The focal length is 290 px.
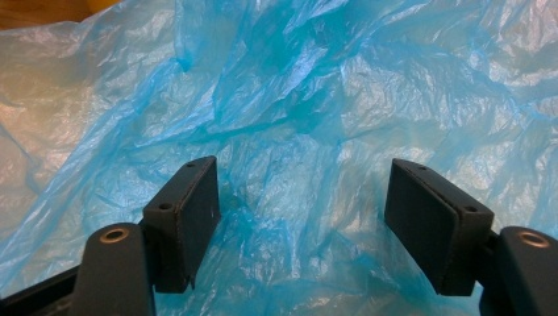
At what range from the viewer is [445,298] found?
0.085 metres

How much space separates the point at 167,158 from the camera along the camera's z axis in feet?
0.347

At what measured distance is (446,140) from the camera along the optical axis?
11.8cm

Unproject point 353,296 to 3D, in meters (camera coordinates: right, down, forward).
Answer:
(0.025, 0.046, 0.095)

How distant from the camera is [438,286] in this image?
0.214ft

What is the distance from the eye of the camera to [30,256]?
0.097 m

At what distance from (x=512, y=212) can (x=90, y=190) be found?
0.160 metres

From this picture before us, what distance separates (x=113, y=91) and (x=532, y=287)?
128mm

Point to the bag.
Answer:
(296,99)

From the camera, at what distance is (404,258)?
9.6cm

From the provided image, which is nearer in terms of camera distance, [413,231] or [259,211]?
[413,231]

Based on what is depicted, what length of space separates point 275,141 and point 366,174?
0.038 metres

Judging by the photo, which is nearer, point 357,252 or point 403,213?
point 403,213

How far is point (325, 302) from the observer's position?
0.094 m

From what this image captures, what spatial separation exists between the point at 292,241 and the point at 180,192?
0.161 feet

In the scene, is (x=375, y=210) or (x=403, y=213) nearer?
(x=403, y=213)

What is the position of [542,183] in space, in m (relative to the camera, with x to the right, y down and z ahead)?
(0.110, 0.011, 0.118)

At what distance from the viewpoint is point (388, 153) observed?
0.386ft
